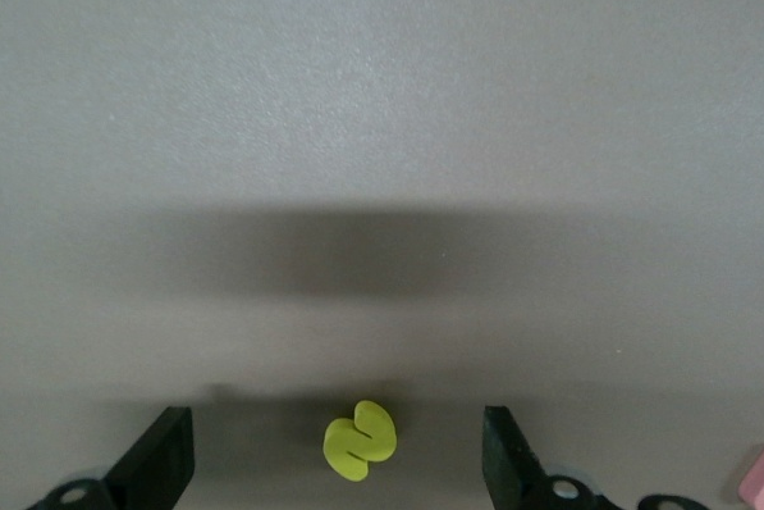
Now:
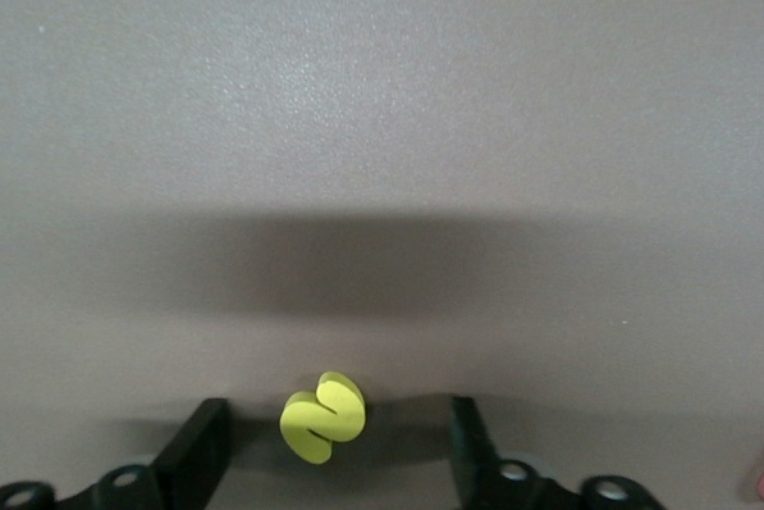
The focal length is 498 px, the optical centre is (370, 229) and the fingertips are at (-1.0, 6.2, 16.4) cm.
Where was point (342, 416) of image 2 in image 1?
[377, 440]
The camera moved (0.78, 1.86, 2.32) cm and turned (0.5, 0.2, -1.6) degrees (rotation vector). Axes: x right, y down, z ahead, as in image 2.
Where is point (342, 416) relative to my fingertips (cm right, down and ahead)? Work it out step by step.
In image 1: (377, 440)
Lens distortion: small
Without the rotation = (377, 440) rotated by (-0.5, -0.2, 1.6) degrees = (369, 445)
Disparity in y = 445 − 416 = 29 px
Pixels from centre = 445 − 229 = 216 px
Depth = (focal length × move down − pixels from centre × move ahead) ÷ disparity = (498 × 1.86 − 216 × 2.32) ÷ 29 = (926.28 − 501.12) ÷ 29 = 425.16 ÷ 29 = 14.7 cm
Right of the camera = (x − centre x) × depth ÷ focal length = (342 − 370) × 14.7 ÷ 498 = -0.8 cm
Down from the camera = (y − centre y) × depth ÷ focal length = (416 − 229) × 14.7 ÷ 498 = 5.5 cm
Offset = (right, down, depth) − fingertips = (-0.8, 5.5, 14.7) − (-1.0, 6.2, 16.4) = (0.2, -0.7, -1.7) cm
Between the fingers? yes
